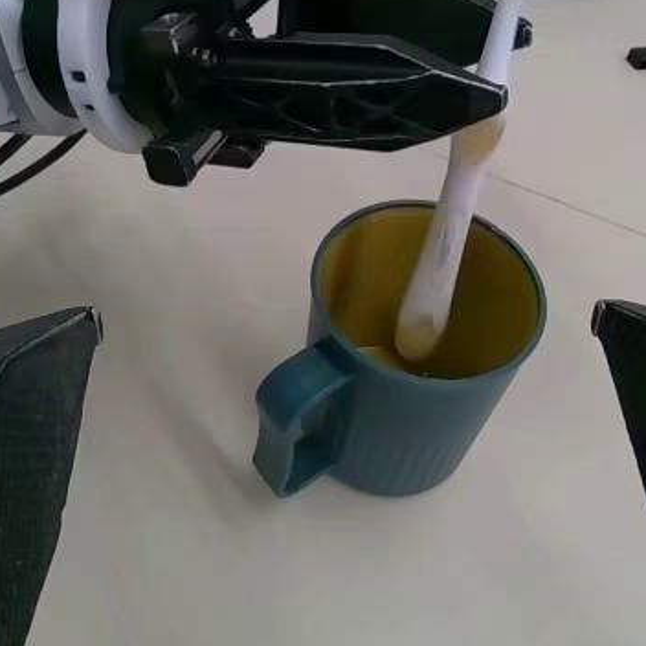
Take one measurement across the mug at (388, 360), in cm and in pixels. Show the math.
Real span ~ 6.6 cm
Opposite edges: (309, 327), (495, 406)
Apparent span = sqrt((495 - 309)**2 + (406 - 327)**2) = 202 px
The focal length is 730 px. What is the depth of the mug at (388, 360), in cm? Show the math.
Depth = focal length * real span / apparent span = 730 * 6.6 / 202 = 23.9 cm
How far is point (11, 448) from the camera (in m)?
0.07
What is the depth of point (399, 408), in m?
0.23
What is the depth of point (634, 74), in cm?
50.1
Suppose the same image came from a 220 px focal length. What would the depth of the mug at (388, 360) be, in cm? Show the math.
Depth = focal length * real span / apparent span = 220 * 6.6 / 202 = 7.2 cm
